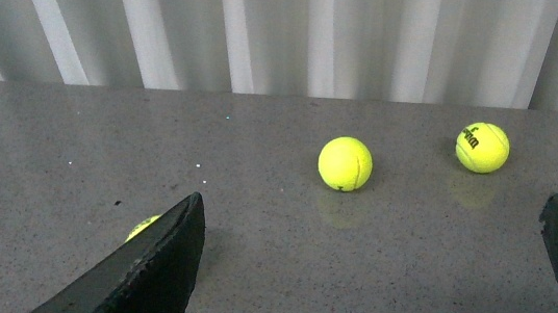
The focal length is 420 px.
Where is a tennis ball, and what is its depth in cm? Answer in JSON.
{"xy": [482, 144], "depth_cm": 54.0}
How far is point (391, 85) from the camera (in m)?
0.74
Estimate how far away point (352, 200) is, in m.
0.52
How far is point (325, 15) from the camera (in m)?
0.65
